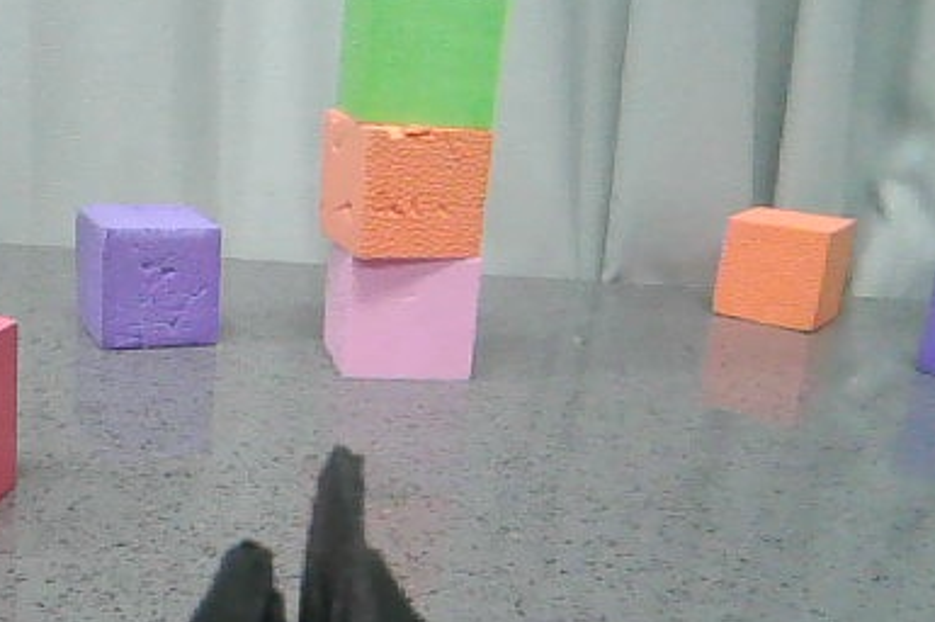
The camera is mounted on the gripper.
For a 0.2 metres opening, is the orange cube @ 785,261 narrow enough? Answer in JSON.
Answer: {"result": true}
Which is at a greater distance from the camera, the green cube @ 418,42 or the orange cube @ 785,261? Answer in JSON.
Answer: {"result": "orange cube"}
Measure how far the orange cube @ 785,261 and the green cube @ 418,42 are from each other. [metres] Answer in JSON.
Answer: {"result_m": 0.306}
